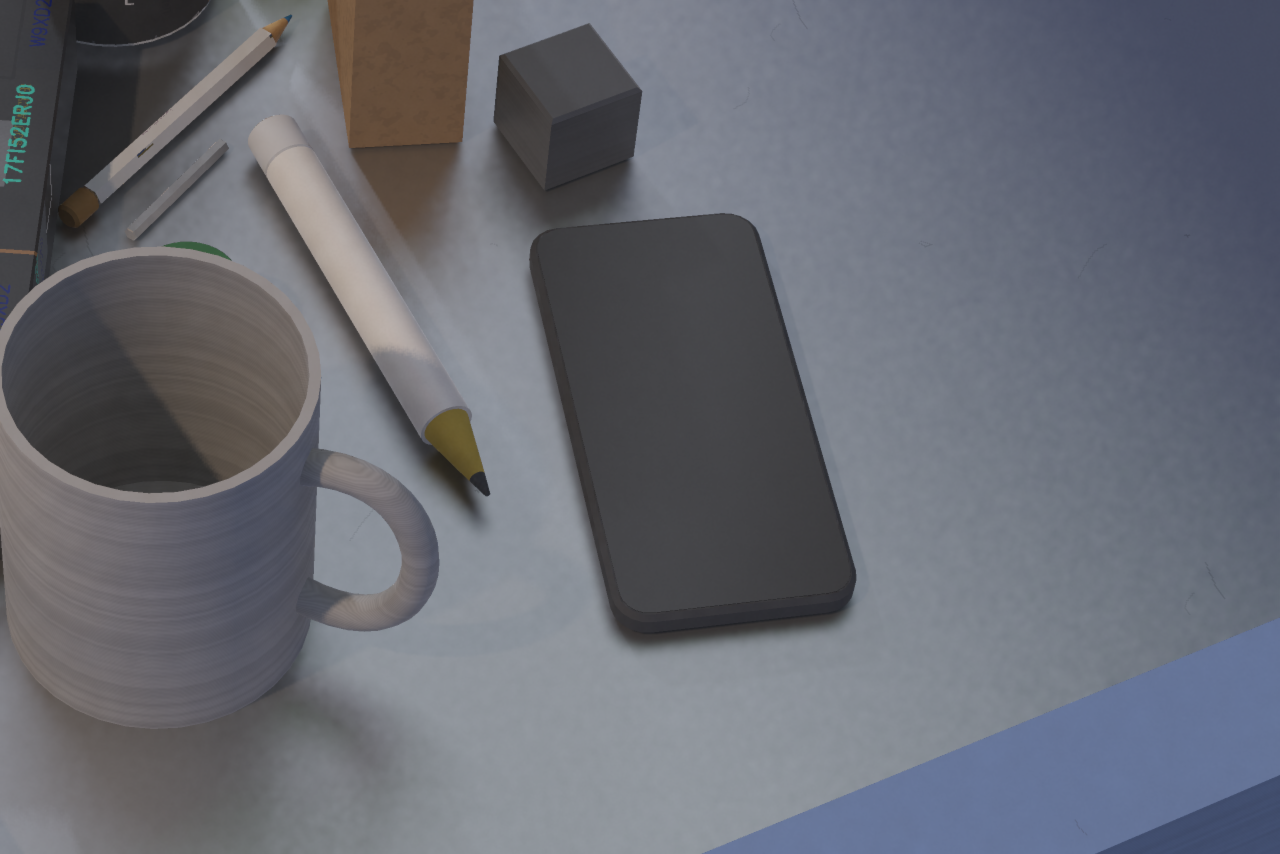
<question>Tell me the distance from the viewpoint to the phone near (689, 424). Answer in centimeters. Roughly is fine.</question>
<answer>~106 centimetres</answer>
<question>Depth estimate for point (736, 405), please. Answer in centimeters. Roughly is fine.</question>
<answer>~106 centimetres</answer>
<question>Let me check the distance from point (377, 11) to the block near (567, 106). Answer in centimeters. Roughly is fine.</question>
<answer>~6 centimetres</answer>
<question>Please estimate how far the marker near (368, 294) lies from the phone near (689, 424). Answer in centimeters. Roughly is fine.</question>
<answer>~10 centimetres</answer>
<question>Work out how far the marker near (368, 294) is from the camera's viewpoint. Answer in centimeters. Roughly is fine.</question>
<answer>~106 centimetres</answer>
<question>How far from point (260, 823) is point (685, 295)? Answer in centimeters. Roughly is fine.</question>
<answer>~22 centimetres</answer>
<question>what is distance of the block near (567, 106) to the camera
Answer in centimeters. Roughly is fine.</question>
<answer>~110 centimetres</answer>
<question>is point (807, 491) closer than 60 centimetres to the camera
Return a boolean.</question>
<answer>false</answer>
